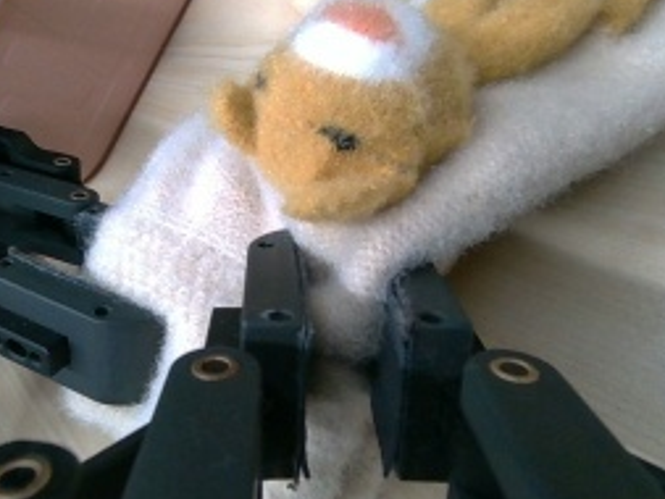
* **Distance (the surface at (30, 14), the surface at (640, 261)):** 9 inches
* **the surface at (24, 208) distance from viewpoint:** 6 inches
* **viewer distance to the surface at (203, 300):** 4 inches
